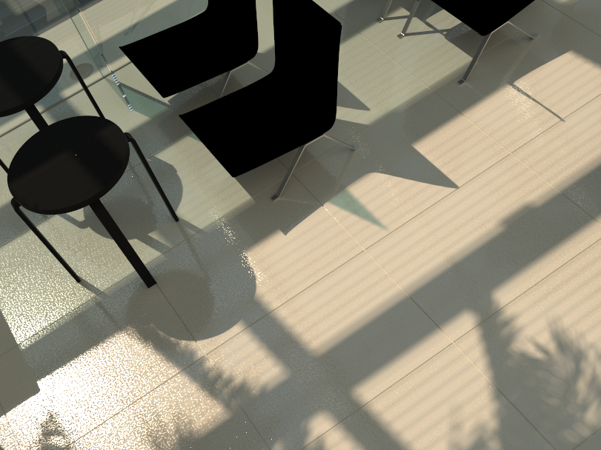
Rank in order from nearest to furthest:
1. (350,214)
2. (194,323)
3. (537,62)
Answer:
(194,323) < (350,214) < (537,62)

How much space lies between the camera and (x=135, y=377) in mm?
3658

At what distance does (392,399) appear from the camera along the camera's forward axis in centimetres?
327

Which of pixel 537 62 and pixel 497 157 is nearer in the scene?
pixel 497 157

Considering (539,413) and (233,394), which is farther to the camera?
(233,394)

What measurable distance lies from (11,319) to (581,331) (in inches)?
133

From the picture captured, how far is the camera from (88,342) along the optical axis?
12.7 ft

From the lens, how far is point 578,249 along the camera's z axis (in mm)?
3637

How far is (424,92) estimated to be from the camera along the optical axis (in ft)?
15.3

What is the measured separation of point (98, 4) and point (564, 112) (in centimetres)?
332

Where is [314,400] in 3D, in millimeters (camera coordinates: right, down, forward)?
(72, 928, 3350)

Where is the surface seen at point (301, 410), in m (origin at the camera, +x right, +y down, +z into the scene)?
(0.00, 0.97, 3.33)

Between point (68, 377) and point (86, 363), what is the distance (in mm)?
128

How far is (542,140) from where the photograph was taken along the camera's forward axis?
13.8 ft

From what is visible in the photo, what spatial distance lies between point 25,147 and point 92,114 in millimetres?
1403

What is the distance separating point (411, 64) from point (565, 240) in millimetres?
1825

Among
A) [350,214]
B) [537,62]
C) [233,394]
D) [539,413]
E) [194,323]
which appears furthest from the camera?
[537,62]

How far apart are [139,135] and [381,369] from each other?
2607 millimetres

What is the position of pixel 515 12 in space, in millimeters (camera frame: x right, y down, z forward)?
(1400, -1346, 4523)

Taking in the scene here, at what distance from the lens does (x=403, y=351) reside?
11.3 ft

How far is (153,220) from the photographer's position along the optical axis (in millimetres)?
4396

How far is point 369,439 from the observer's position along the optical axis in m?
3.15
